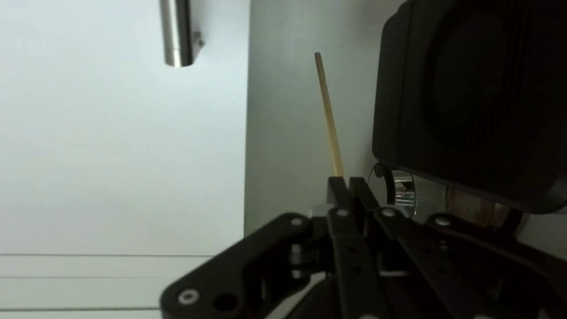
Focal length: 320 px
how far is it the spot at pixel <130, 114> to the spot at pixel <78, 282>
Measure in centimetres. 19.3
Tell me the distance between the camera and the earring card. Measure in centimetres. No earring card in this image
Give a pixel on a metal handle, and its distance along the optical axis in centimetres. <177, 36>, 16.8 centimetres
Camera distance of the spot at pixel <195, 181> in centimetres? 26.6
